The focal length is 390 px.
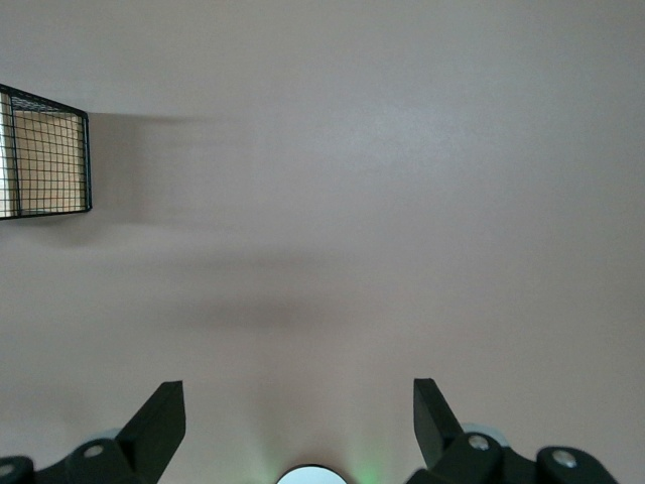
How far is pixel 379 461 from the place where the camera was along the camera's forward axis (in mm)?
692

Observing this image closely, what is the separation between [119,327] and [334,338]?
371 mm

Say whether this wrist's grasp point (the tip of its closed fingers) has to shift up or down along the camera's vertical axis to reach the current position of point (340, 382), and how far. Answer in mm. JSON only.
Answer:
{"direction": "down", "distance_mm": 180}

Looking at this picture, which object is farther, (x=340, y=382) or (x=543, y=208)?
(x=340, y=382)

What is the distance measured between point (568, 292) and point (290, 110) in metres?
0.53

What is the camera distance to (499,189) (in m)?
0.61

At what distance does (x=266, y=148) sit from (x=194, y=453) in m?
0.56

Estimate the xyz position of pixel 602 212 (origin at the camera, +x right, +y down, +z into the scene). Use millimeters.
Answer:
(436, -49, 607)

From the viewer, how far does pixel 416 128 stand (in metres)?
0.60

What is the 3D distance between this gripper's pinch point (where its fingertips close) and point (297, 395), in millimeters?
555

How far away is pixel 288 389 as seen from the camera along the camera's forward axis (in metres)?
0.68

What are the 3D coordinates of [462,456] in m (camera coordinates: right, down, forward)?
(0.035, 0.054, 0.099)

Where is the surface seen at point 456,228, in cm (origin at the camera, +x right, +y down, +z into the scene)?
(20.9, -2.4, 62.1)

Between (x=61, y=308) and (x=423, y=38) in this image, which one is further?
(x=61, y=308)

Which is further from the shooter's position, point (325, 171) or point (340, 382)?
point (340, 382)

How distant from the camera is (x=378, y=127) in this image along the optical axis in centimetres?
60.1

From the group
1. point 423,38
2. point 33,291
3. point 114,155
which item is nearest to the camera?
point 423,38

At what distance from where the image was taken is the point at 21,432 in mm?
708

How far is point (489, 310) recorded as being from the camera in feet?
2.10

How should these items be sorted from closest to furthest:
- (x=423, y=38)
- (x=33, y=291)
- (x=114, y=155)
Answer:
(x=423, y=38)
(x=114, y=155)
(x=33, y=291)

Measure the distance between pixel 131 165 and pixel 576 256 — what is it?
73.1 cm

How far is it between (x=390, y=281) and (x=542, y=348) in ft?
0.92

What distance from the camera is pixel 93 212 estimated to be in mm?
640

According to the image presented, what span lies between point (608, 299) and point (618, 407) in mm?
193

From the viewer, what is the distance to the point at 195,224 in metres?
0.64

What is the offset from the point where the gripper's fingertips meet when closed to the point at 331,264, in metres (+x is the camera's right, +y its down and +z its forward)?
(0.021, -0.025, 0.474)

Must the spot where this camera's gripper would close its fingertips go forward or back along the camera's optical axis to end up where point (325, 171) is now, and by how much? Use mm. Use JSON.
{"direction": "forward", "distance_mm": 451}
